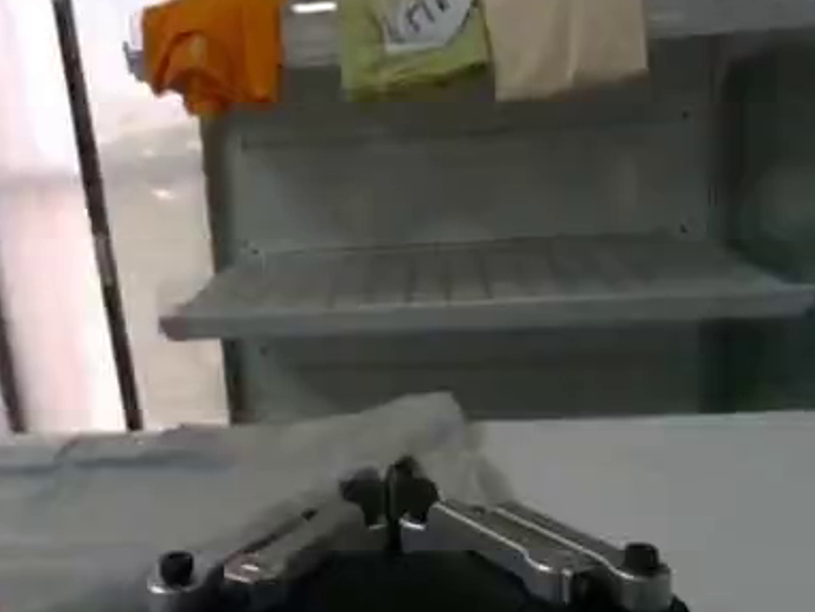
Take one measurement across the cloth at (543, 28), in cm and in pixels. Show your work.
Actual size ≈ 18.8 cm
Endpoints: (489, 37), (643, 14)
Apparent size = √((643 − 489)² + (37 − 14)²) = 156 px
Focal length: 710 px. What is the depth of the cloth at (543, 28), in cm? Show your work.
Distance = focal length × actual size ÷ apparent size = 710 × 18.8 ÷ 156 = 85.6 cm
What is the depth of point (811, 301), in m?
0.930
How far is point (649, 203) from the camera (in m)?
1.261
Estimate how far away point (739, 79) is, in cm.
116.1
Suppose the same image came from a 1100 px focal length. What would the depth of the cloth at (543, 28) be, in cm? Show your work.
Distance = focal length × actual size ÷ apparent size = 1100 × 18.8 ÷ 156 = 132.6 cm
